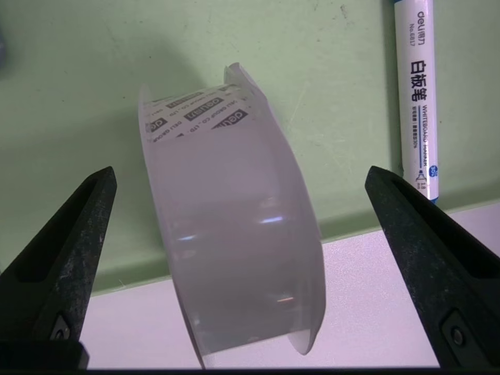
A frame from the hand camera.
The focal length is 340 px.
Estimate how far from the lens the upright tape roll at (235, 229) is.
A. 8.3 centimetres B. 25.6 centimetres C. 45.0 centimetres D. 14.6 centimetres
A
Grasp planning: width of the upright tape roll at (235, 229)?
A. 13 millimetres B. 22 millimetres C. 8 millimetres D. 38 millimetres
D
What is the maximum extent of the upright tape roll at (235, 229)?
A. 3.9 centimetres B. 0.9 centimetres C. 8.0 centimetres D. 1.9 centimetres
C
